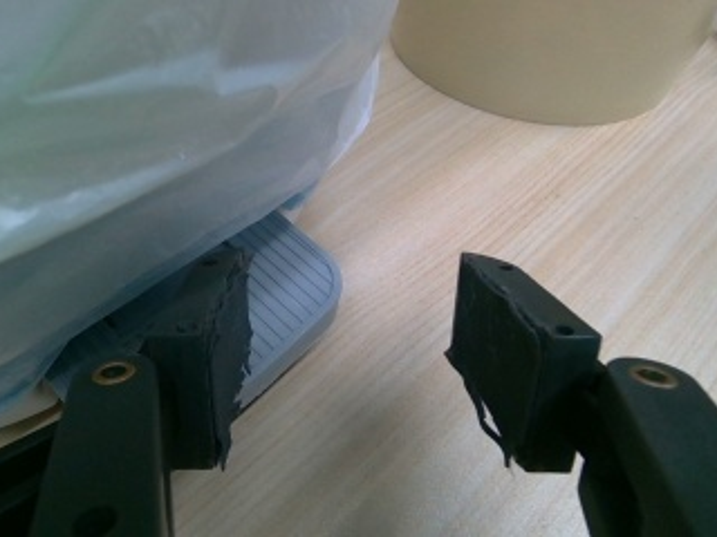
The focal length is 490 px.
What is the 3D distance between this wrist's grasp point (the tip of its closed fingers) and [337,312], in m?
0.03

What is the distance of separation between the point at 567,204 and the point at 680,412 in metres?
0.13

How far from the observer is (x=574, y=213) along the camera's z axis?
17.9 cm

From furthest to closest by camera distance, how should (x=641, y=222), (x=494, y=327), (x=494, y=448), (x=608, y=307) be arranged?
(x=641, y=222) → (x=608, y=307) → (x=494, y=448) → (x=494, y=327)

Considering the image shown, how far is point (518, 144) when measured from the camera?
0.20 meters

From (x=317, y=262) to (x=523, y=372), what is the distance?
75mm

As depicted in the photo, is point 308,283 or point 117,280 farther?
point 308,283

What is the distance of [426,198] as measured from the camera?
0.582ft

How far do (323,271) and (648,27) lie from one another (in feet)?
0.48

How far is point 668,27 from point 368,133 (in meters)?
0.11

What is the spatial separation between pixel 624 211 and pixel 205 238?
0.15 m

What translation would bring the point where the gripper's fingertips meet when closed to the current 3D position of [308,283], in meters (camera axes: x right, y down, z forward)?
(-0.013, -0.003, 0.023)

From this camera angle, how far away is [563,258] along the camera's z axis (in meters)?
0.17

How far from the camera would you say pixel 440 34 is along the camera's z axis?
20.4 cm

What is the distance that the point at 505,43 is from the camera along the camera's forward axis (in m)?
0.19

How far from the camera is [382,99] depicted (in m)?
0.21

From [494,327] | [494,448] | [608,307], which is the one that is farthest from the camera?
[608,307]

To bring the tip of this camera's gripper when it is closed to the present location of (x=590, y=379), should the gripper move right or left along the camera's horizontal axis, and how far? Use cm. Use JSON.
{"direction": "right", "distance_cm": 3.5}

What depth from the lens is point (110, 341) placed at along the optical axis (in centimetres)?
9.9

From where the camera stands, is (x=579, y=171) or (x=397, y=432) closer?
(x=397, y=432)

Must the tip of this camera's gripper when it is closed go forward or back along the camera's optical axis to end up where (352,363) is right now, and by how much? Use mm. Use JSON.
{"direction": "forward", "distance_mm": 21}

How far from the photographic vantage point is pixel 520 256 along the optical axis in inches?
6.48

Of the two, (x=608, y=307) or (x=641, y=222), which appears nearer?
(x=608, y=307)

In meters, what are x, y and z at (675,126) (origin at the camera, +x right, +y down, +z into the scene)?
(0.133, -0.060, 0.216)

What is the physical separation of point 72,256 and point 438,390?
0.311 ft

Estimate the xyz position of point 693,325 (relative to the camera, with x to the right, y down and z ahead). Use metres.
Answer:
(0.099, 0.017, 0.154)

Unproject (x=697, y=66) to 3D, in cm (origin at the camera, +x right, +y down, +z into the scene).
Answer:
(16.3, -9.8, 24.9)
